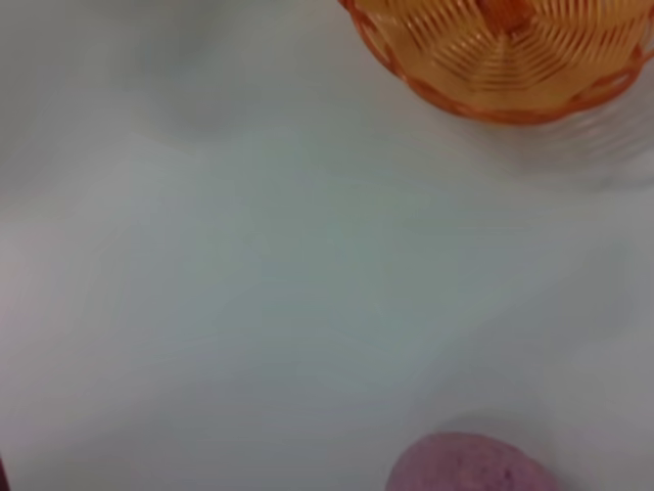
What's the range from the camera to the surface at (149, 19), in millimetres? 300 mm
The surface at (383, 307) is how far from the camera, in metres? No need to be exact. 0.25 m
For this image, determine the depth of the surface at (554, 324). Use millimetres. 235 mm
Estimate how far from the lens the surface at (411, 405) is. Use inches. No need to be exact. 9 in
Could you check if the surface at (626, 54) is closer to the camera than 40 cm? yes
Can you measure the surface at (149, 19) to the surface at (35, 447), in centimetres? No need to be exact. 20 cm
